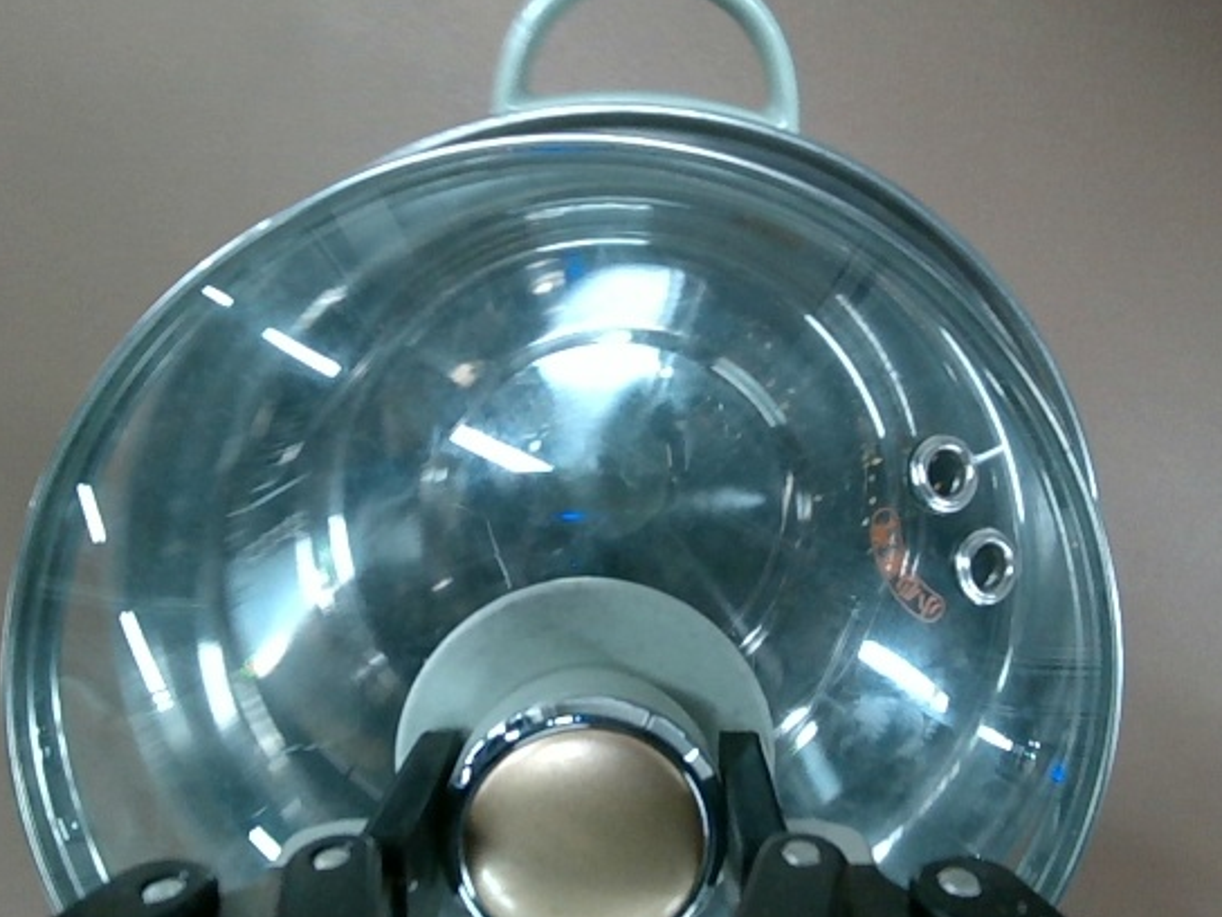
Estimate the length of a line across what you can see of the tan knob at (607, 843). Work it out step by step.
Real size ≈ 3.7 cm
Edge pixels: (463, 843), (706, 843)
Size in pixels = 706 - 463 = 243 px
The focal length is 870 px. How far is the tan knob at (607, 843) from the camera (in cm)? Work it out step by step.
Depth = focal length * real size / size in pixels = 870 * 3.7 / 243 = 13.2 cm
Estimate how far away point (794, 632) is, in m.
0.204
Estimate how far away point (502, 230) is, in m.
0.171
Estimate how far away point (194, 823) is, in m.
0.186
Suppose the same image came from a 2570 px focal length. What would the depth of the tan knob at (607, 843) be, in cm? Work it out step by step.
Depth = focal length * real size / size in pixels = 2570 * 3.7 / 243 = 39.1 cm
